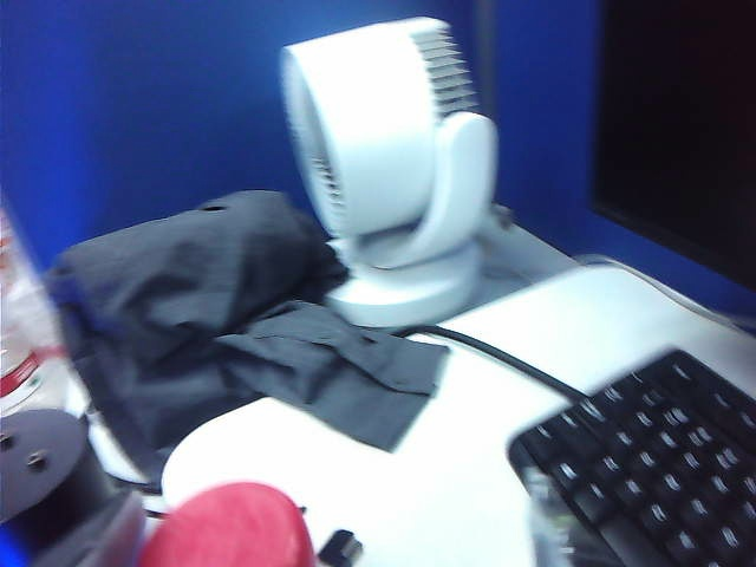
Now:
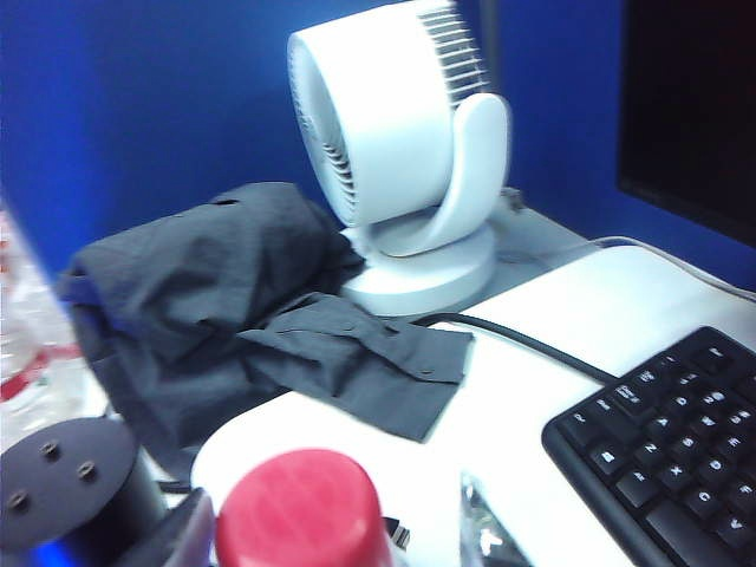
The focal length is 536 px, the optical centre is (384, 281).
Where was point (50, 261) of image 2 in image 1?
[43, 260]
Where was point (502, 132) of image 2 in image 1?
[485, 150]
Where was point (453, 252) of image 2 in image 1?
[437, 265]
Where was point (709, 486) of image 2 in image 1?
[664, 504]
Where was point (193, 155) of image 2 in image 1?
[185, 162]
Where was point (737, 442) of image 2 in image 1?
[694, 461]
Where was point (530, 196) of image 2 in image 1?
[520, 215]
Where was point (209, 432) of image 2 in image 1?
[182, 435]
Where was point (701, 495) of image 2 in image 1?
[655, 513]
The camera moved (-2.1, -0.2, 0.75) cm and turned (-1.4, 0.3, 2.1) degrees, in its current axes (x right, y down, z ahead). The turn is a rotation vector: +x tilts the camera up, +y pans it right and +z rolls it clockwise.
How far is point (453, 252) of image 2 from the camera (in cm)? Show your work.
Match in image 1: (437, 265)
Lens distortion: small
Without the rotation = (437, 265) rotated by (1.4, -0.3, -2.1) degrees = (433, 250)
Shift in x = 433 - 453 = -20 px
Pixels from centre = 433 - 384 = 49 px
Depth = (focal length * move right - pixels from centre * move ahead) / shift = (536 * (-2.1) - 49 * 0.75) / (-20) = (-1125.6 - 36.75) / (-20) = -1162.35 / (-20) = 58.1 cm
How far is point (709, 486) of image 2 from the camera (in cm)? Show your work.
Match in image 1: (664, 504)
Lens distortion: small
Without the rotation = (664, 504) rotated by (1.4, -0.3, -2.1) degrees = (665, 478)
Shift in x = 665 - 709 = -44 px
Pixels from centre = 665 - 384 = 281 px
Depth = (focal length * move right - pixels from centre * move ahead) / shift = (536 * (-2.1) - 281 * 0.75) / (-44) = (-1125.6 - 210.75) / (-44) = -1336.35 / (-44) = 30.4 cm
